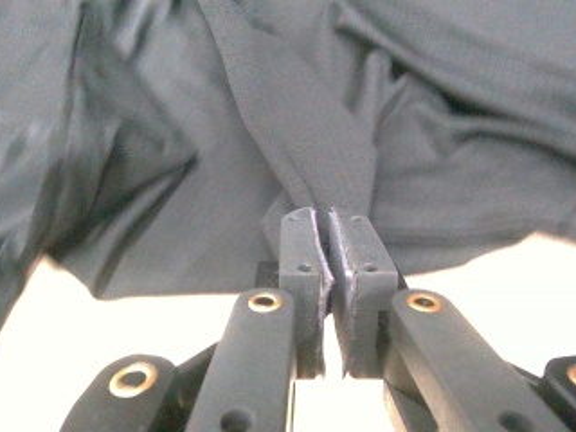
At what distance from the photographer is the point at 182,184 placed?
0.429 feet

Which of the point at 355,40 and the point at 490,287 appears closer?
the point at 490,287

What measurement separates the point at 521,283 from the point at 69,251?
146mm

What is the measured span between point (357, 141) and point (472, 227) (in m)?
0.048

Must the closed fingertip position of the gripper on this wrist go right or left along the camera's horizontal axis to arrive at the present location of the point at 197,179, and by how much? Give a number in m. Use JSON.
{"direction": "left", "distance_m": 0.039}

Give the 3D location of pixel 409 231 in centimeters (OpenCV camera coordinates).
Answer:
(4.0, 0.5, 12.8)

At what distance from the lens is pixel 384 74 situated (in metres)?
0.155

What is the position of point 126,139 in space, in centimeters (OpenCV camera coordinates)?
(-5.0, -2.4, 12.1)

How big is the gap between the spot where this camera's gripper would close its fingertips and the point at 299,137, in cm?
3.9

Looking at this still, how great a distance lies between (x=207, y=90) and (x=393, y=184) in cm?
7.5

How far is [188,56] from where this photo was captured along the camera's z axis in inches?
5.95

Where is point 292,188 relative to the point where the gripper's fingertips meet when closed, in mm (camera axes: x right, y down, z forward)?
(-7, -16, 6)

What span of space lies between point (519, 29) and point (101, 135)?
0.575 feet

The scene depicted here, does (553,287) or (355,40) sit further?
(355,40)

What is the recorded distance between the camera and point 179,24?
0.527 ft

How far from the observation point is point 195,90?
0.467 ft

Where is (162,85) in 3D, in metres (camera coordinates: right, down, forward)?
(-0.046, -0.048, 0.143)

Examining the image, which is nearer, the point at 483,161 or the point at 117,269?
the point at 117,269

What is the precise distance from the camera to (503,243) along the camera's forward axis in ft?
0.445

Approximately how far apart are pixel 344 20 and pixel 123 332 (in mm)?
144

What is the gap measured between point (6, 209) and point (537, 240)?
0.175 meters

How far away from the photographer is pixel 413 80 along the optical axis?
157 mm

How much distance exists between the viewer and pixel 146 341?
0.362 feet

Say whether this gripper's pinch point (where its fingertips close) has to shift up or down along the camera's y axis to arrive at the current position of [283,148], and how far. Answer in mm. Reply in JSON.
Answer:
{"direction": "up", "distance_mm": 30}

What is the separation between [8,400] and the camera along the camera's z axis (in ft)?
0.333
